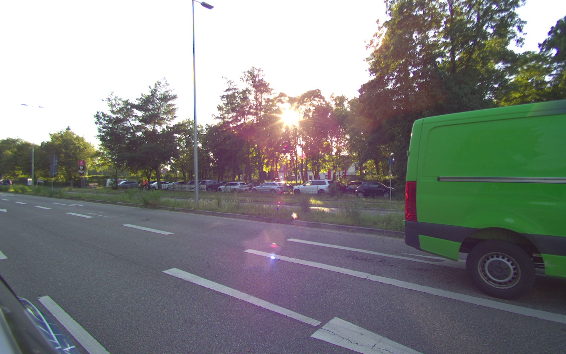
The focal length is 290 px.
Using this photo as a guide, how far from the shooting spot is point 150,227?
30.3 feet

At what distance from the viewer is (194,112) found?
46.9ft

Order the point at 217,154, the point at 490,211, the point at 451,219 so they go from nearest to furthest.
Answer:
the point at 490,211, the point at 451,219, the point at 217,154

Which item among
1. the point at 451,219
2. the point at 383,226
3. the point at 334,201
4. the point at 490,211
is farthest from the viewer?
the point at 334,201

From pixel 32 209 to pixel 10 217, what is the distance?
12.0 ft

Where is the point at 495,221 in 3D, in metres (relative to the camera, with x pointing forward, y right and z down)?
(3.58, 2.64, 0.54)

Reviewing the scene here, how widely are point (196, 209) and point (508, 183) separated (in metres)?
11.7

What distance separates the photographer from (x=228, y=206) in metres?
13.0

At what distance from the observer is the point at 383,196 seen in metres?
26.4

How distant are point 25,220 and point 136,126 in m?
33.9

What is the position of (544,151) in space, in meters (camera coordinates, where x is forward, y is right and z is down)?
(3.36, 3.04, -0.27)

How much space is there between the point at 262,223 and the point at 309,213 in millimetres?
1679

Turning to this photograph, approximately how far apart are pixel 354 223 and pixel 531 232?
4985 mm

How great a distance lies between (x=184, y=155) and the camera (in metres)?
60.2

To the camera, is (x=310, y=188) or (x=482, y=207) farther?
(x=310, y=188)

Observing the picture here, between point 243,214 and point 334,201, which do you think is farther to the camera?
point 334,201

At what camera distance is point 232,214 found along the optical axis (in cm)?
1144

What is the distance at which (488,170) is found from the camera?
368cm

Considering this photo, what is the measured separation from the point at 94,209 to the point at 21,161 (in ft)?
280

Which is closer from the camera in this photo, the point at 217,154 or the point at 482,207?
the point at 482,207

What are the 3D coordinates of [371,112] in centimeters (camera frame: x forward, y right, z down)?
(2237, 707, -466)

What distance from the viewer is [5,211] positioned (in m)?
15.2

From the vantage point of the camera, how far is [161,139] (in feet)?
130
